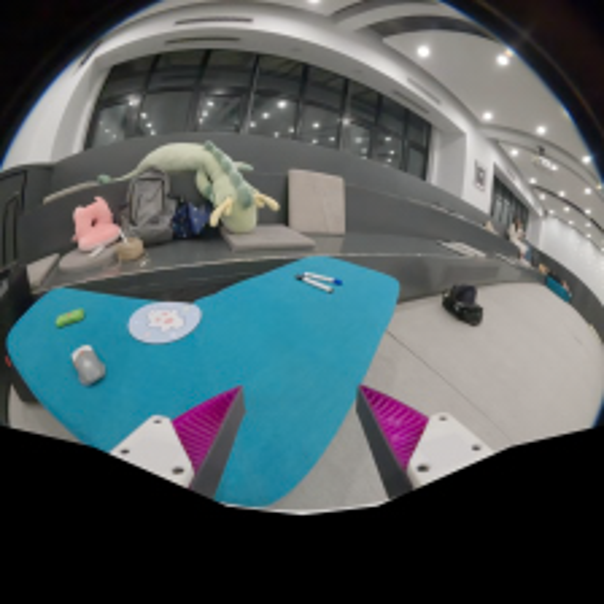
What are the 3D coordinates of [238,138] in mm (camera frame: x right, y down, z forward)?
(-537, -1367, 1589)

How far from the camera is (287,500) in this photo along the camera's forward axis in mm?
520

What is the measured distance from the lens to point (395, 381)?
3.486 feet

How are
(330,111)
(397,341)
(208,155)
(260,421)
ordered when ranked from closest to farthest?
(260,421)
(208,155)
(397,341)
(330,111)

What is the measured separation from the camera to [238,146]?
1.624m

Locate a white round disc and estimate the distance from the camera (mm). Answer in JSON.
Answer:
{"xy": [163, 322], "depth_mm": 497}

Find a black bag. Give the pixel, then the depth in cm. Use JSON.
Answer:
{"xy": [465, 308], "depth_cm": 165.2}

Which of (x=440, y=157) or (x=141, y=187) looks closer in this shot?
(x=141, y=187)

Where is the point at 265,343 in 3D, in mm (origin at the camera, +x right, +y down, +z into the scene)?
(-78, 90, 492)

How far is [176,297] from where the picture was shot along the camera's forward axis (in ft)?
2.929

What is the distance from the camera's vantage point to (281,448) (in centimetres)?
28.8

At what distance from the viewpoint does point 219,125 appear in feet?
7.109

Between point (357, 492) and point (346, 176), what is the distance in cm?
256.9

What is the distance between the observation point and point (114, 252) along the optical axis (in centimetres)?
85.0

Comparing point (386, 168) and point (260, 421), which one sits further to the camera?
point (386, 168)

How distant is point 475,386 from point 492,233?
15.332ft

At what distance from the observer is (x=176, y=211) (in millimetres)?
1114

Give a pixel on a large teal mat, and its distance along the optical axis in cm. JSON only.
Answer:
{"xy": [284, 365], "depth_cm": 44.2}

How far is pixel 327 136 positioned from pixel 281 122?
75.0 centimetres

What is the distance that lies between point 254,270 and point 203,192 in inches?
24.94
